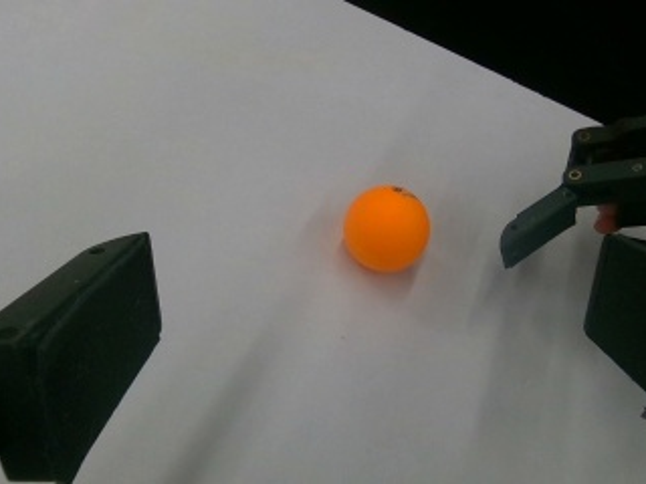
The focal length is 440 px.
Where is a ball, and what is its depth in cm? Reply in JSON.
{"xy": [386, 226], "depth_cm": 19.0}
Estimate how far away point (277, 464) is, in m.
0.155
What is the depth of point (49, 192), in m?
0.195
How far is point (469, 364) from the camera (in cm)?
19.7
